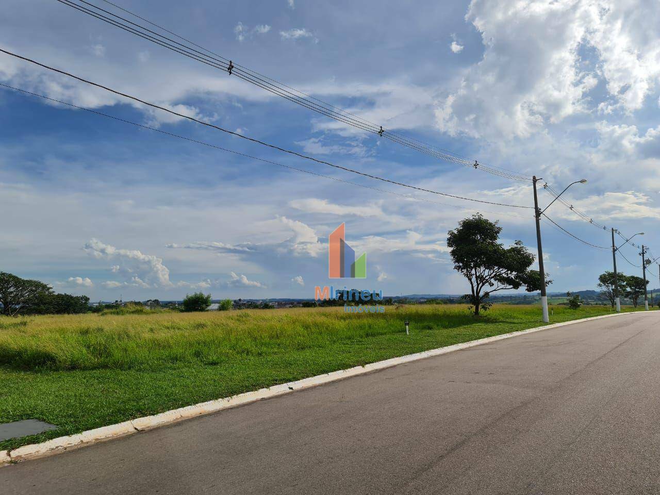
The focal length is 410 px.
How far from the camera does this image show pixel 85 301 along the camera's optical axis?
262ft

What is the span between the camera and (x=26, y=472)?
15.7ft

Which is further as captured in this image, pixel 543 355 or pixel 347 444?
pixel 543 355

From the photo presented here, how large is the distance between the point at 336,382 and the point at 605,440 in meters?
5.07

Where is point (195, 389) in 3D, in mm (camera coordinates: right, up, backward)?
(-2668, -2811, -8086)

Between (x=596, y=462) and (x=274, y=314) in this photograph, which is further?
(x=274, y=314)

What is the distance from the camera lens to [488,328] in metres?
21.0

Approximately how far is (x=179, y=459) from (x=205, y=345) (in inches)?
374

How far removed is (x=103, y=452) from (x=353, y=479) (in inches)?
133

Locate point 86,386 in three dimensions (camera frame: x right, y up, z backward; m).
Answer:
(-5.20, -2.97, -8.73)

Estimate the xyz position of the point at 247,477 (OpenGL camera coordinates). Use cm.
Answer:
(-85, -238, -422)

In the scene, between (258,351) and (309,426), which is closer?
(309,426)

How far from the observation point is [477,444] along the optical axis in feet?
15.7

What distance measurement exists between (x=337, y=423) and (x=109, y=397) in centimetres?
460

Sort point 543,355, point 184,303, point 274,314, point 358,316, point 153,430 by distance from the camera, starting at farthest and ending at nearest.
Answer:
point 184,303
point 274,314
point 358,316
point 543,355
point 153,430

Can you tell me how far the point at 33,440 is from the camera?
5535 mm

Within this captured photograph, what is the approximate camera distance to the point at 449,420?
5719 mm

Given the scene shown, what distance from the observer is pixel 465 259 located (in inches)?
1075

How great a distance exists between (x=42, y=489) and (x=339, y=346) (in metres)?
10.4

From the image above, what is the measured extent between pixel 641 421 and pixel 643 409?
2.16ft

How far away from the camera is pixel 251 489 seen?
3967 mm

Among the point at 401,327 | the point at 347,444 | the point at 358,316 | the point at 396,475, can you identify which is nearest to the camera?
the point at 396,475

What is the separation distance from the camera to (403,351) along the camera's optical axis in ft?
42.1
